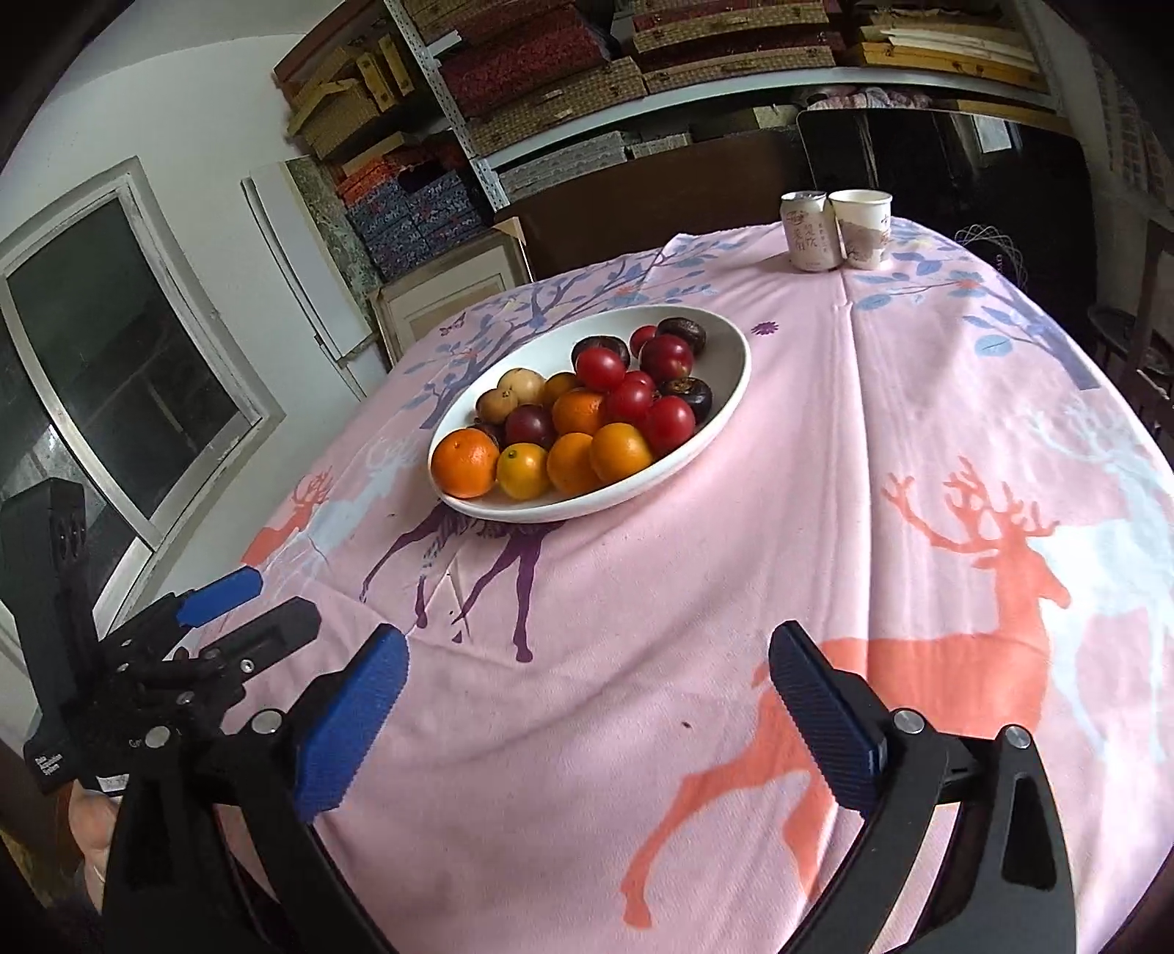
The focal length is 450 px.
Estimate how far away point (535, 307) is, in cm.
64.3
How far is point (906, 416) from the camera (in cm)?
22.9
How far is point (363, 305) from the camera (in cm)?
146.2
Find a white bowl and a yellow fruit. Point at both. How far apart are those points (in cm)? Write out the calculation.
White bowl: pixel (723, 365), depth ≈ 31.1 cm
Yellow fruit: pixel (523, 478), depth ≈ 28.1 cm
Gap in the image plane ≈ 16.3 cm
Depth gap = 31.1 - 28.1 = 3.0 cm
Distance = √(gap in the image plane² + depth gap²) = √(16.3² + 3.0²) = 16.6 cm
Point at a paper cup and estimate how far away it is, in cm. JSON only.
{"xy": [862, 210], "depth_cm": 33.5}
